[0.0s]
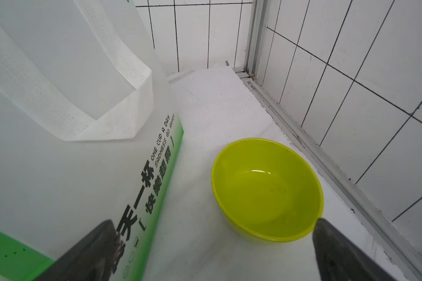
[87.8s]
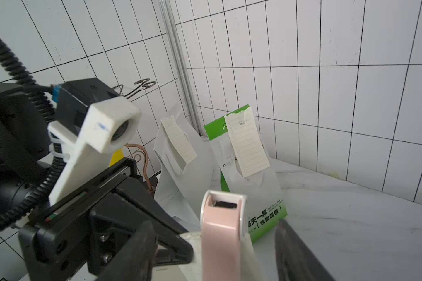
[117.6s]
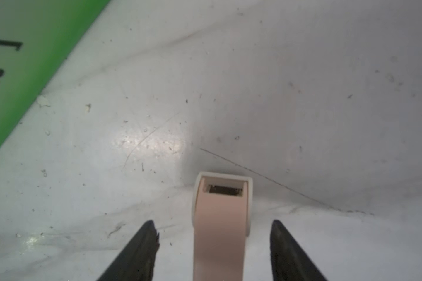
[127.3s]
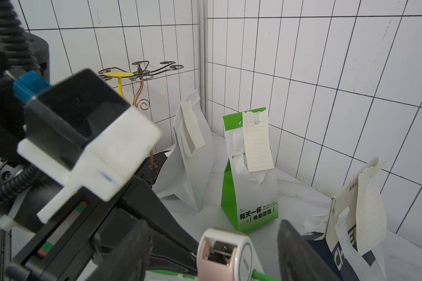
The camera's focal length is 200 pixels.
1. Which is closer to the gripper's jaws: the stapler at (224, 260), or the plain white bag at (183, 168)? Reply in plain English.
Of the stapler at (224, 260) and the plain white bag at (183, 168), the one with less distance to the fingertips is the stapler.
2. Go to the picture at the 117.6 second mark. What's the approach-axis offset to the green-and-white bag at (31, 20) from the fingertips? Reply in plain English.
Projected onto the approach axis, the distance from the fingertips to the green-and-white bag at (31, 20) comes to 17 mm.
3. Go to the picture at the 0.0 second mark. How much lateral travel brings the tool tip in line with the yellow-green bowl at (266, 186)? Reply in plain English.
Centering the tool tip on the yellow-green bowl at (266, 186) calls for a sideways translation of 67 mm right.
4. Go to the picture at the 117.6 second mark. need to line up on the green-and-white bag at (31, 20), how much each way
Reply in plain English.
Aligning the claw with the green-and-white bag at (31, 20) in the tool frame takes 68 mm left and 86 mm up.
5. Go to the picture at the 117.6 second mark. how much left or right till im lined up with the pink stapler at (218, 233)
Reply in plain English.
The left/right displacement of the pink stapler at (218, 233) relative to the tool tip is 2 mm right.
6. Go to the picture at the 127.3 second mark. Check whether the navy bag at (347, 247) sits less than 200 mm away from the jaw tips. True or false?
false
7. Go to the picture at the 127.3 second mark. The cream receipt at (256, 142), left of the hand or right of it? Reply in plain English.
The lateral correction needed for the cream receipt at (256, 142) is to the right.
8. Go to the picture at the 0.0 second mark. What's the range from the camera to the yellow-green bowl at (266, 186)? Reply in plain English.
Along the camera's viewing axis, the yellow-green bowl at (266, 186) is 248 mm out.
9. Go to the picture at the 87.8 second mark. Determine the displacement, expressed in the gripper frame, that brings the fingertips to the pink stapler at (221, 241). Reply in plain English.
Using the gripper's own axes, the move from the fingertips to the pink stapler at (221, 241) is 5 mm right, 27 mm down and 13 mm forward.
